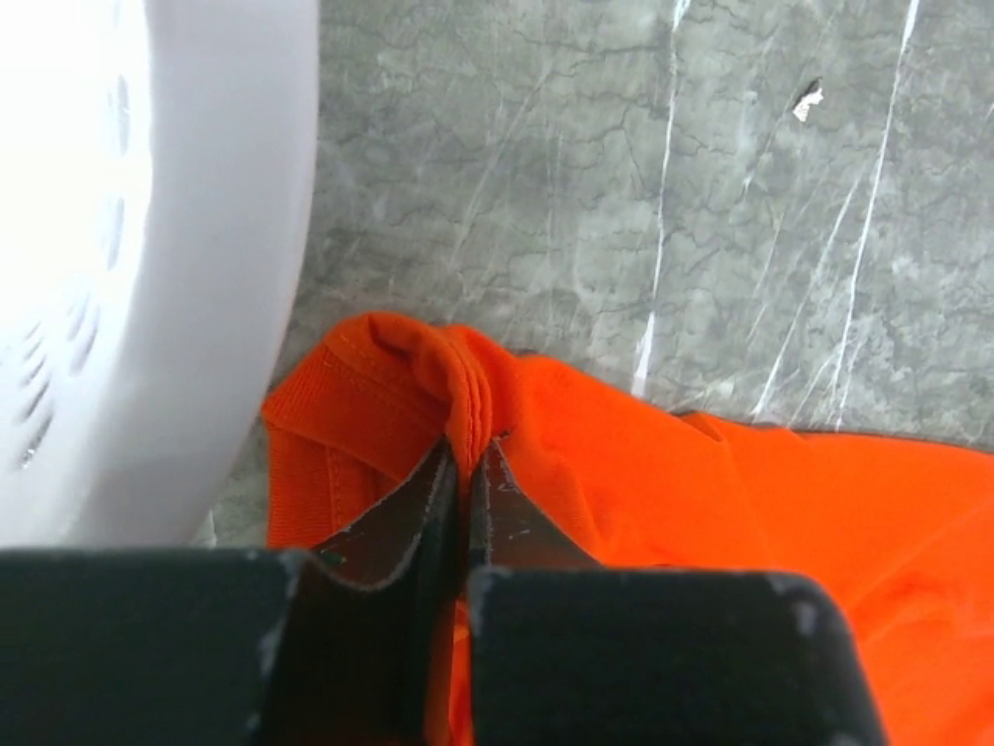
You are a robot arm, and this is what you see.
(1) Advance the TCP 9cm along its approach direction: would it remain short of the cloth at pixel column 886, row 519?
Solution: no
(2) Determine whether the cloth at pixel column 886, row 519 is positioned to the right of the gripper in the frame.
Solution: yes
